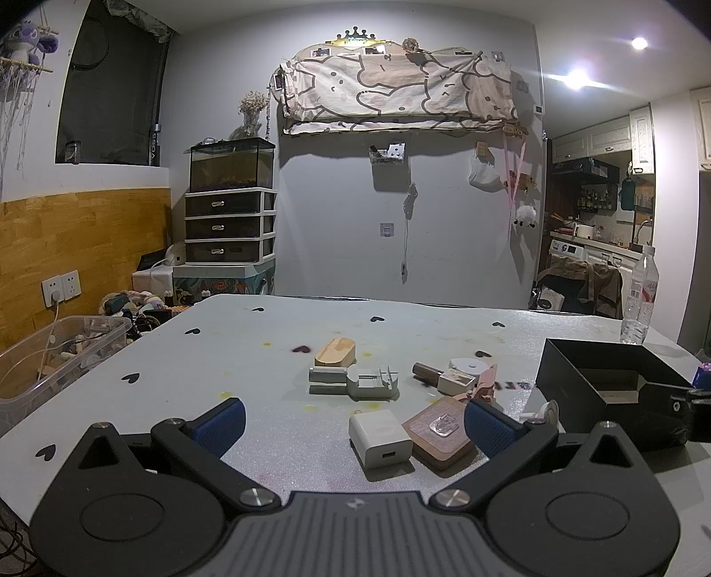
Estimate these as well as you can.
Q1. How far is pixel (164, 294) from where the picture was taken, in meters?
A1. About 1.113 meters.

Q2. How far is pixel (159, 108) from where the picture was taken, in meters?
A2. About 1.153 meters.

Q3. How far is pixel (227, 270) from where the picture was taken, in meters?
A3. About 1.098 meters.

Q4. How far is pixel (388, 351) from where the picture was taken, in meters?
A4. About 0.510 meters.

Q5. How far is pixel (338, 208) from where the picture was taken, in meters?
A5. About 1.282 meters.

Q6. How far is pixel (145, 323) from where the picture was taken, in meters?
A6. About 0.918 meters.

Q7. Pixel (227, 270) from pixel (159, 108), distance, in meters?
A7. About 1.006 meters.

